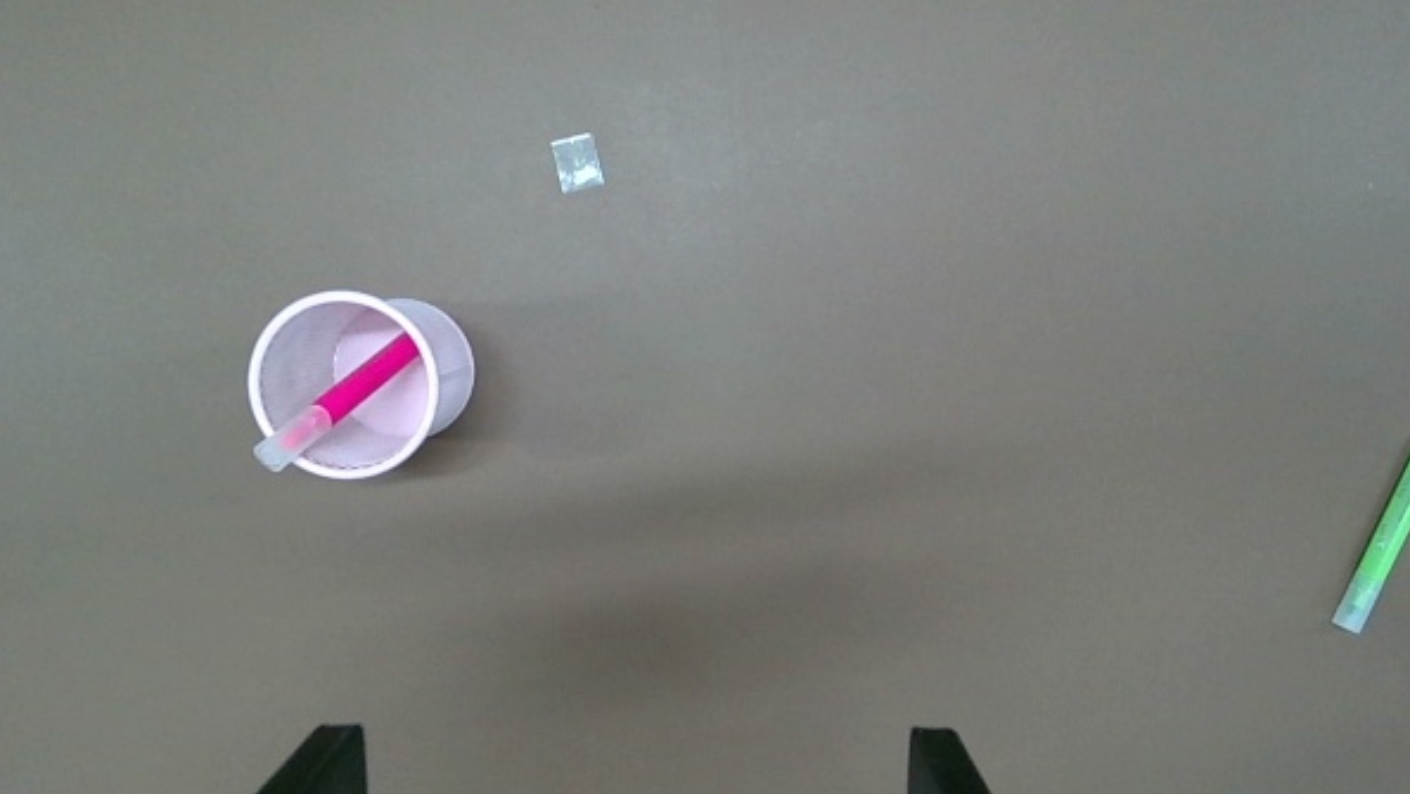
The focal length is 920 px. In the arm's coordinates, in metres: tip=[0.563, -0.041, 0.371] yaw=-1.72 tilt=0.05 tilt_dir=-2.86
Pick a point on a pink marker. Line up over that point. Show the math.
Pink marker: pixel (325, 413)
Going straight down, the gripper lands at: (669, 423)
Error right in the image ≈ -0.165 m
Error up in the image ≈ 0.022 m
Image right, in the arm's axes = (cos(yaw), sin(yaw)) = (cos(-1.72), sin(-1.72)) = (-0.149, -0.989)
Image up, in the arm's axes = (-sin(yaw), cos(yaw)) = (0.989, -0.149)
Move = error right × image right + error up × image up = -0.165 × (-0.149, -0.989) + 0.022 × (0.989, -0.149) = (0.046, 0.160) m
Target = tip + move = (0.563, -0.041) + (0.046, 0.160) = (0.609, 0.119) m
Length of the move = √(0.046² + 0.160²) = 0.166 m
Lined up before the move (within 0.02 m)? 0.166 ≥ 0.02, so no
